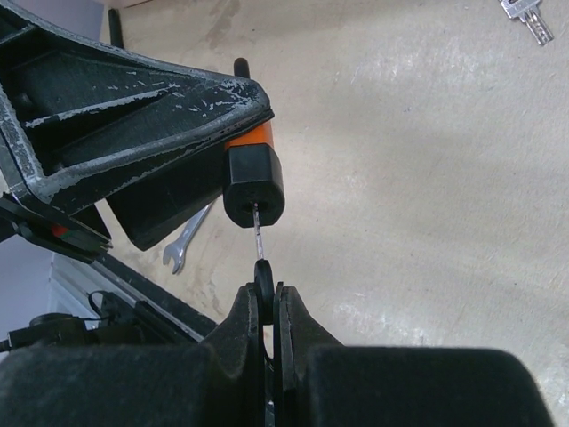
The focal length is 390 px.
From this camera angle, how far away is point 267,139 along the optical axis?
0.145m

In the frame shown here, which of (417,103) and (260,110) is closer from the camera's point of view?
(260,110)

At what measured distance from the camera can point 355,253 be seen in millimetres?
312

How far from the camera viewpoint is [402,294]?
0.287 meters

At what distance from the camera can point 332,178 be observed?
0.327 m

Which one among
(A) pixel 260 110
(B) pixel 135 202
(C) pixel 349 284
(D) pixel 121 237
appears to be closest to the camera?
(A) pixel 260 110

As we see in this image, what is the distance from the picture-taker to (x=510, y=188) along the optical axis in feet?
0.807

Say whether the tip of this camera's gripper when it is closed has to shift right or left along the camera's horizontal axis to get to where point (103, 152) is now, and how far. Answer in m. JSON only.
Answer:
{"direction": "left", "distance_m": 0.057}

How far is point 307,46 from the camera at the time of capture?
1.138 ft

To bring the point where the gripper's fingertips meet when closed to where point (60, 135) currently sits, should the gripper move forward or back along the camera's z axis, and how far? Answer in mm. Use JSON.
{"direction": "back", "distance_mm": 22}

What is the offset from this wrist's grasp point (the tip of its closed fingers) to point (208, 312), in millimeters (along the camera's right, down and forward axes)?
(-78, 80, 270)

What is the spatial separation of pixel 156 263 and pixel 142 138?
14.71 inches

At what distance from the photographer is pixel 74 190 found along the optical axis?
4.59 inches

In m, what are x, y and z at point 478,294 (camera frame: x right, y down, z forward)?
(0.128, 0.054, 0.255)

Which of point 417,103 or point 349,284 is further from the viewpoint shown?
point 349,284

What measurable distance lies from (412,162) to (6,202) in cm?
25.0

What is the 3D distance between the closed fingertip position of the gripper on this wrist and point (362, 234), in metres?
0.174

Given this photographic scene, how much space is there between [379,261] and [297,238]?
0.260 feet

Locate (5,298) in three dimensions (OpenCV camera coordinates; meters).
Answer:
(-0.459, 0.140, 0.617)

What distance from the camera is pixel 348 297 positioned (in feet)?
1.028

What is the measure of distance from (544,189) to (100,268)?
553mm

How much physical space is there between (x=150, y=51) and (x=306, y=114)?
27.9cm

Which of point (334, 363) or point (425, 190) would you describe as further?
point (425, 190)

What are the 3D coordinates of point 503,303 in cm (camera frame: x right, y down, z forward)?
(14.0, 5.8, 24.6)

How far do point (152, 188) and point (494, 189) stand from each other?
0.692 ft

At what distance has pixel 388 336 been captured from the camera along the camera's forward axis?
292 mm

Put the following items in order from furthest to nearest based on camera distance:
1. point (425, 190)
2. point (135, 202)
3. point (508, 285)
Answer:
point (425, 190) → point (508, 285) → point (135, 202)
